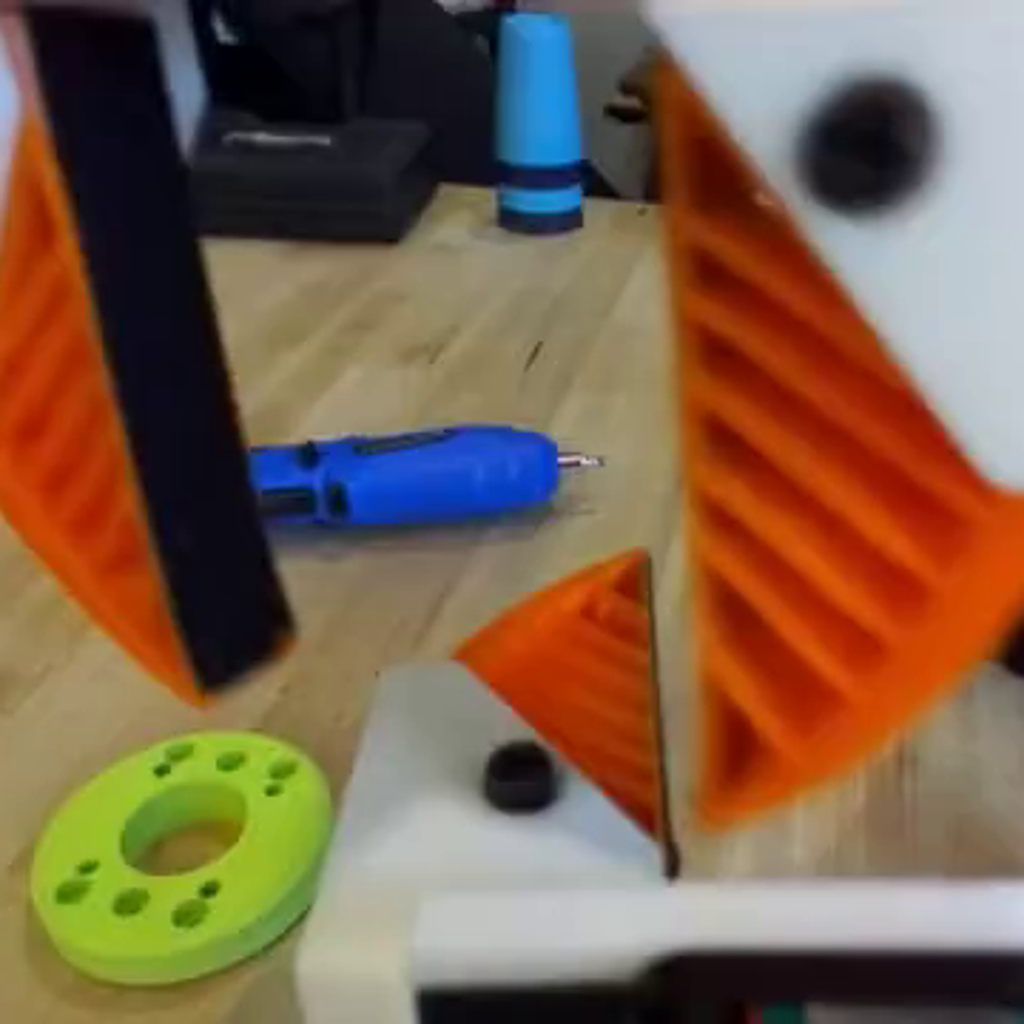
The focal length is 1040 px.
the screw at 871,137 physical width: 1 cm
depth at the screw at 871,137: 9 cm
